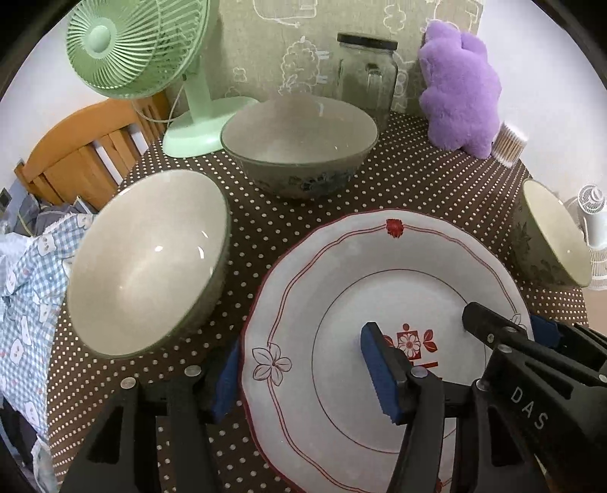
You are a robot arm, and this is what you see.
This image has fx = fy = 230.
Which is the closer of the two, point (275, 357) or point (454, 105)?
point (275, 357)

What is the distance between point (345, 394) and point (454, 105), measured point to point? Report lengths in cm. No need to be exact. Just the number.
35

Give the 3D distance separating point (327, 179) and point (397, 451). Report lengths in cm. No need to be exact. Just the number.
17

